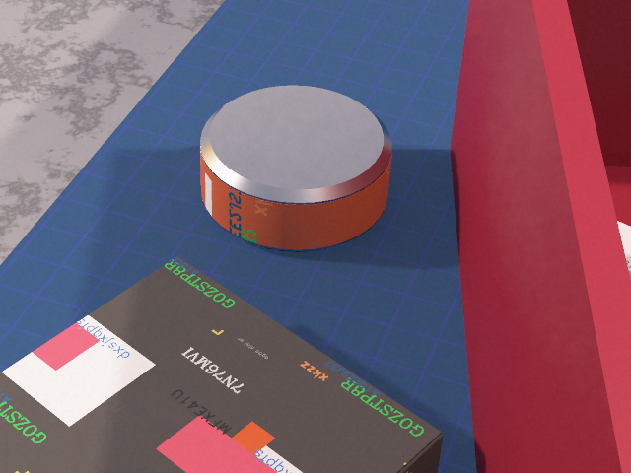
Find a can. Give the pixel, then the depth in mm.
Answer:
[295,168], 555 mm

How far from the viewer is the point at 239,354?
1.569 feet

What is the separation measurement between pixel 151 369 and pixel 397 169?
0.626 feet

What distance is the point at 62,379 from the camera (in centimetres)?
46.5

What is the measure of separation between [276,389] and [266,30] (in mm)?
290

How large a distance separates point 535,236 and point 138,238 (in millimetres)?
238

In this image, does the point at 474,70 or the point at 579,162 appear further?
the point at 474,70

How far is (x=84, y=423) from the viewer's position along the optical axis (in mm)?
450

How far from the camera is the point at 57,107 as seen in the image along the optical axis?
1.77 meters

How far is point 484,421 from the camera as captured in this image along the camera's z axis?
1.524ft

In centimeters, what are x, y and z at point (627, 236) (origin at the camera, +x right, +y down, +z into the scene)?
(12.6, 0.0, 52.4)

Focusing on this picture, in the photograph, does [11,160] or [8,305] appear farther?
[11,160]

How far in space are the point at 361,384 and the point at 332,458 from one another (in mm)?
36

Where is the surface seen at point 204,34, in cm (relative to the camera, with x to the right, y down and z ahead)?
(-5.9, -10.8, 69.7)

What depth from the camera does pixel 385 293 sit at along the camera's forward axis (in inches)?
21.64

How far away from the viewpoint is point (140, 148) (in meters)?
0.62

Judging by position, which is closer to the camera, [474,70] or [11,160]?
[474,70]

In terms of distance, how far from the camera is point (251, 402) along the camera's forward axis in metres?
0.46
